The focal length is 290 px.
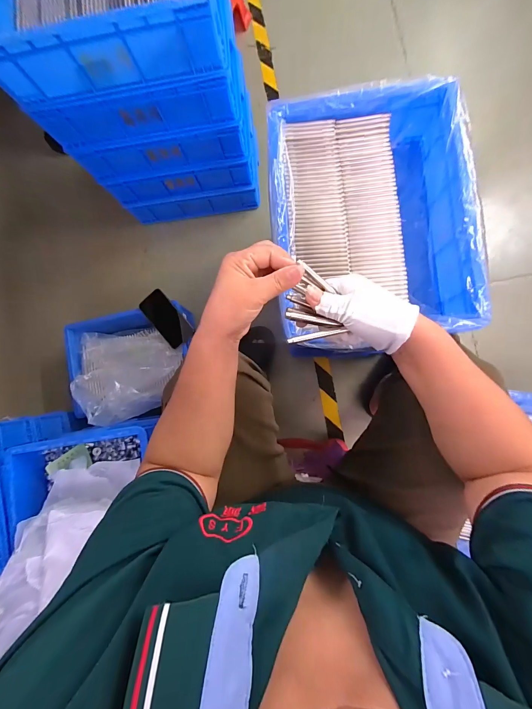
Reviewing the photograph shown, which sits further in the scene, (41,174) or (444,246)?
(41,174)

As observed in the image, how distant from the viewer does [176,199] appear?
0.853 m

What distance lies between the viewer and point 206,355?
32.5 cm

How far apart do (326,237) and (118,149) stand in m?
0.544

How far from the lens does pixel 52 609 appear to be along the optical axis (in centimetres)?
18.9

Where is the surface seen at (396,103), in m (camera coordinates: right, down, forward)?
(0.215, -0.415, 0.476)

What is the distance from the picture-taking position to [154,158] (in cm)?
70.1

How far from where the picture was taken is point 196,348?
1.067 feet

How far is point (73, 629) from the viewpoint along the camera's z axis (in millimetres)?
174

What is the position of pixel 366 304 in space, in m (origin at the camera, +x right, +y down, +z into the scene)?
(0.103, -0.053, 0.301)

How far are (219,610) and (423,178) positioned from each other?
0.681 metres

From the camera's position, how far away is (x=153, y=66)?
1.636ft

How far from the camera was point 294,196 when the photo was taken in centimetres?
49.4

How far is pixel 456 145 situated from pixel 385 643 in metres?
0.610

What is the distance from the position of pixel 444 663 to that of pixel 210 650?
4.73 inches

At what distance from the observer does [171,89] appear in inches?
21.13

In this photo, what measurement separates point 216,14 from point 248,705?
749mm

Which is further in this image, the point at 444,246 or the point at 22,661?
the point at 444,246

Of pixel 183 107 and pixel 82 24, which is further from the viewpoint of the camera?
pixel 183 107

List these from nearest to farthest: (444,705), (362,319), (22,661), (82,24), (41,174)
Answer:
(444,705) < (22,661) < (362,319) < (82,24) < (41,174)

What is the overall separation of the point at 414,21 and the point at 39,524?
2007 mm

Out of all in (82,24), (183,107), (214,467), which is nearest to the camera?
(214,467)

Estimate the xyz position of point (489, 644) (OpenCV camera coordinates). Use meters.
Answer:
(0.127, 0.164, 0.168)
